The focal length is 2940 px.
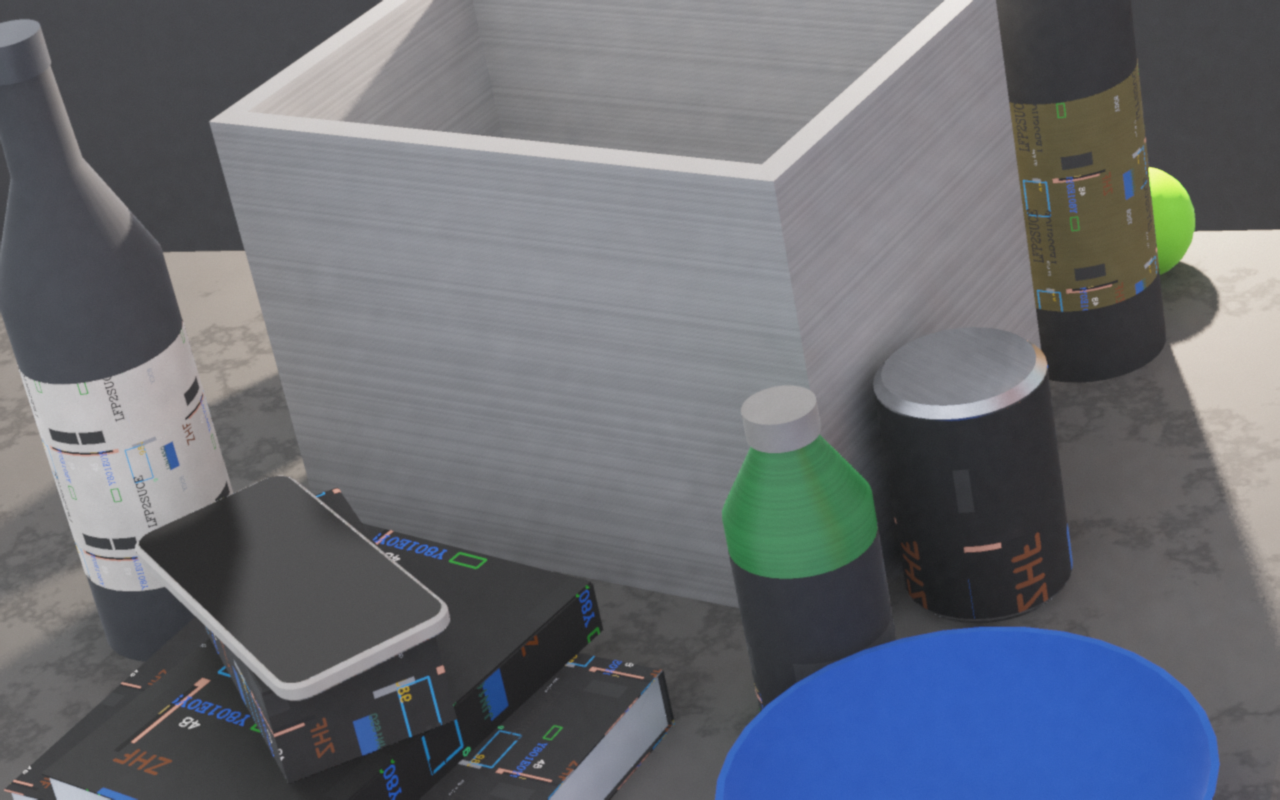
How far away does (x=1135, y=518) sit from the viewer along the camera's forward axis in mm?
1321

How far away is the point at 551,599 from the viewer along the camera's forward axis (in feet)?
4.10

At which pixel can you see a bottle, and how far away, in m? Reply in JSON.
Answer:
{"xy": [99, 354], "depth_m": 1.285}

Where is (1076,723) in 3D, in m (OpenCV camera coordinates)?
(0.172, 0.128, 1.161)

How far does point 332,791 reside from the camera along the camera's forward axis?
115.7cm

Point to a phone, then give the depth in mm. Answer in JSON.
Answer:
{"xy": [291, 587], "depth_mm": 1190}

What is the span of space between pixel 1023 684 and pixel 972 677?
21mm

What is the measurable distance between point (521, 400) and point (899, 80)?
0.735ft

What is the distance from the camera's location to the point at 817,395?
4.041 ft

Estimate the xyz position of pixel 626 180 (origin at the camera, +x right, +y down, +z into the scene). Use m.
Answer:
(-0.006, -0.091, 1.221)

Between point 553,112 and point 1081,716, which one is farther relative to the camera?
point 553,112

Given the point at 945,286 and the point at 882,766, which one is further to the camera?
the point at 945,286

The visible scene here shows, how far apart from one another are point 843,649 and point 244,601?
24.2cm

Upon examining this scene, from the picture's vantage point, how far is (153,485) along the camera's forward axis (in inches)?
51.96

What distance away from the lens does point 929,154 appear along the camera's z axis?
4.223 feet

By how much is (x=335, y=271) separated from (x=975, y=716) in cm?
37.1

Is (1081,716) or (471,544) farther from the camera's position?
(471,544)

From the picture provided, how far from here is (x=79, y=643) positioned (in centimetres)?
139.1

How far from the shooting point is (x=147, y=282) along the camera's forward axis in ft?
4.23
